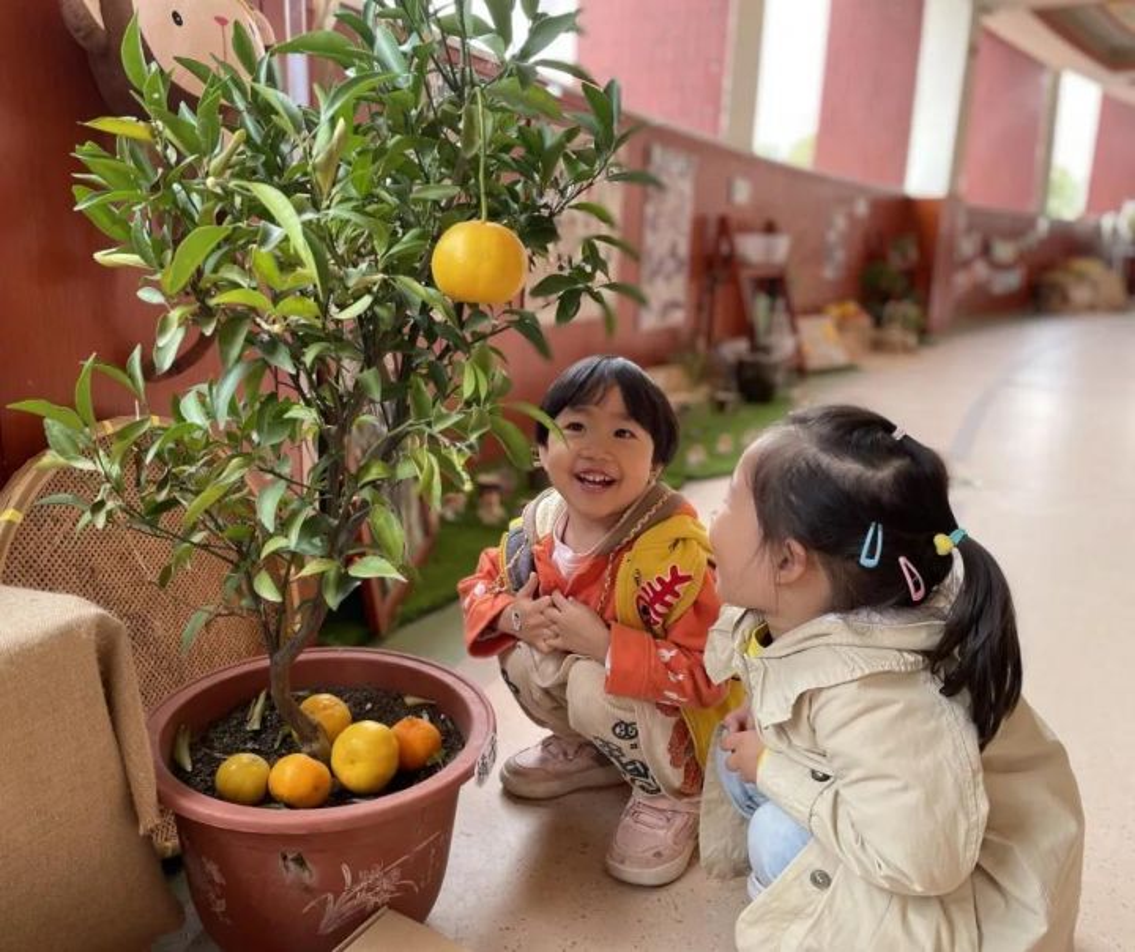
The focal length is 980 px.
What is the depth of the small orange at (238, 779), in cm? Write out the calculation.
Opposite edges: (213, 778), (269, 778)
Real size ≈ 6.3 cm
Size in pixels = 269 - 213 = 56 px
Distance from the camera = focal length × real size / size in pixels = 980 × 6.3 / 56 = 110.2 cm
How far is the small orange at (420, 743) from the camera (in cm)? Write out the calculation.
Opposite edges: (414, 715), (414, 771)
Real size ≈ 6.7 cm
Size in pixels = 771 - 715 = 56 px
Distance from the camera = focal length × real size / size in pixels = 980 × 6.7 / 56 = 117.2 cm
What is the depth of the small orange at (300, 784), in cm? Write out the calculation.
Opposite edges: (267, 781), (333, 781)
Real size ≈ 7.4 cm
Size in pixels = 333 - 267 = 66 px
Distance from the camera = focal length × real size / size in pixels = 980 × 7.4 / 66 = 109.9 cm
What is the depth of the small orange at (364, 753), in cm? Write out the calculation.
Opposite edges: (364, 720), (364, 795)
Real size ≈ 8.8 cm
Size in pixels = 795 - 720 = 75 px
Distance from the camera = focal length × real size / size in pixels = 980 × 8.8 / 75 = 115.0 cm
